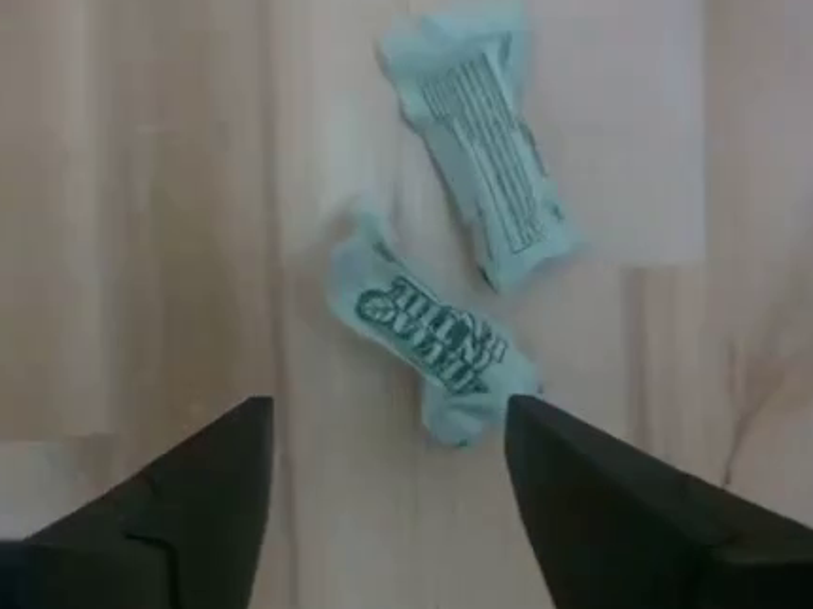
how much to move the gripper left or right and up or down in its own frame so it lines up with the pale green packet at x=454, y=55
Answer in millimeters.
right by 16 mm, up by 62 mm
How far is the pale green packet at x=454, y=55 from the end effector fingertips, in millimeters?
80 mm
